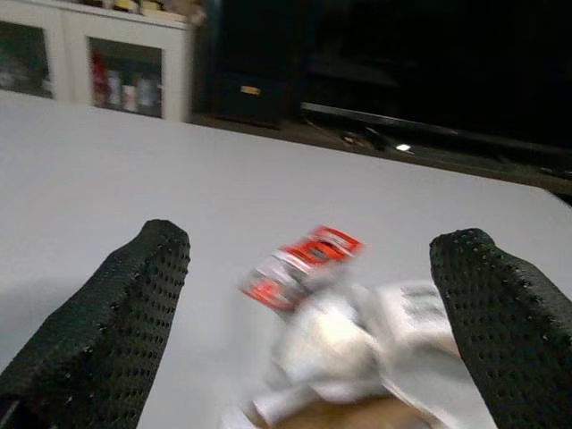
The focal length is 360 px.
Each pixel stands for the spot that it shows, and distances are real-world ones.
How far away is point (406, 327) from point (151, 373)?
0.190 metres

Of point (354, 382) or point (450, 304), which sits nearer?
point (450, 304)

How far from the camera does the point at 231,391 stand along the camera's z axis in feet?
0.678

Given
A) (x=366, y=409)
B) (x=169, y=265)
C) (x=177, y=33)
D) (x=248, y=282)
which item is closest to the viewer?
(x=169, y=265)

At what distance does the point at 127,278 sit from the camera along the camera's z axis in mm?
68

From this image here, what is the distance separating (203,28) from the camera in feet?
3.509

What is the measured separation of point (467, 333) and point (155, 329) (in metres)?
0.070

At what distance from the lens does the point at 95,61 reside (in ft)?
3.494

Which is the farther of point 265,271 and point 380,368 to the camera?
point 265,271

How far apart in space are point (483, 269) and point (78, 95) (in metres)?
1.269

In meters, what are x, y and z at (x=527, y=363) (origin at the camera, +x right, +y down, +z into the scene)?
(0.043, 0.027, 0.064)

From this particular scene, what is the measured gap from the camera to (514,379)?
6.8 centimetres

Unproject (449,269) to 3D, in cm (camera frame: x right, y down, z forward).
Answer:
(4.2, 1.5, 9.3)

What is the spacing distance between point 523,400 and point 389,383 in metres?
0.155

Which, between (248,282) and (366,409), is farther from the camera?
(248,282)

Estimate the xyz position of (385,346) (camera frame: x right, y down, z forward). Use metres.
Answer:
(0.063, 0.087, 0.231)

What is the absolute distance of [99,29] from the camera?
100.1 centimetres

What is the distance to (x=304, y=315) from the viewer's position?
244mm

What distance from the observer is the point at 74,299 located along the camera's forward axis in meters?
0.064

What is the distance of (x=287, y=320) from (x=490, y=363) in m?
0.207

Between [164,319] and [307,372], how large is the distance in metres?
0.154

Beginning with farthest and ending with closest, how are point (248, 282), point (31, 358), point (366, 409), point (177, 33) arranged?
point (177, 33), point (248, 282), point (366, 409), point (31, 358)

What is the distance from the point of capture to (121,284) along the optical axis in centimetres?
6.6
